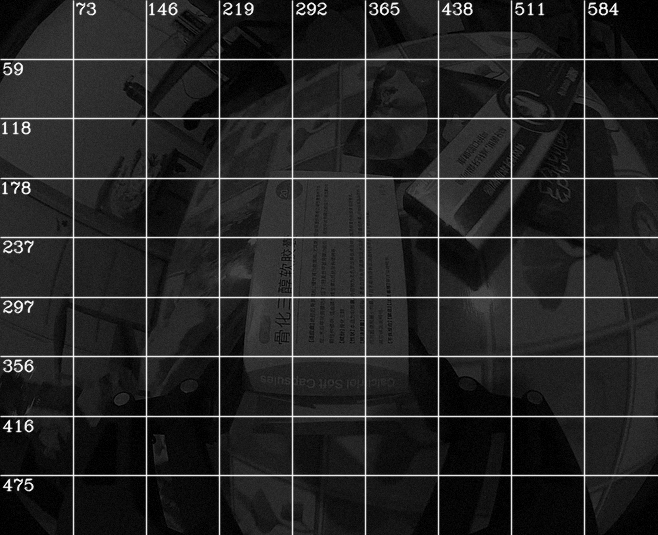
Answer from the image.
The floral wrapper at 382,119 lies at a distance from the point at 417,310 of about 0.136 meters.
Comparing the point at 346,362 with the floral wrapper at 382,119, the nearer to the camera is the point at 346,362.
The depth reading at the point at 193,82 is 1.112 meters.
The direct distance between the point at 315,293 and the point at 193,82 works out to 1.791 meters.
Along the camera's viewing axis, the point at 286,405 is 0.097 meters out.
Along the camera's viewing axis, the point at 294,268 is 0.113 meters out.
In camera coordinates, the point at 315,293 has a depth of 0.109 meters.
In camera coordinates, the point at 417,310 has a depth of 0.139 meters.
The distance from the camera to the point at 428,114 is 0.147 meters.
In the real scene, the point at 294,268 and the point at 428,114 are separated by 0.148 meters, point to point.
